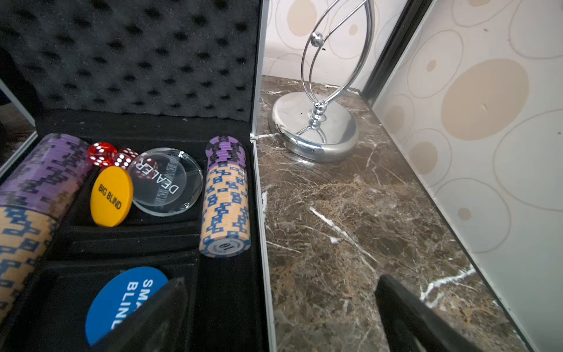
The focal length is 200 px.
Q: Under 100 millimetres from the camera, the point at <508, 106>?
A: no
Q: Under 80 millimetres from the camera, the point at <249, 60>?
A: no
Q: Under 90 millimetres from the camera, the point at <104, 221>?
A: no
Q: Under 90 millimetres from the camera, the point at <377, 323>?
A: no
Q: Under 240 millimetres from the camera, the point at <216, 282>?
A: yes
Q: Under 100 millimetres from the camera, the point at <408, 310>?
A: yes
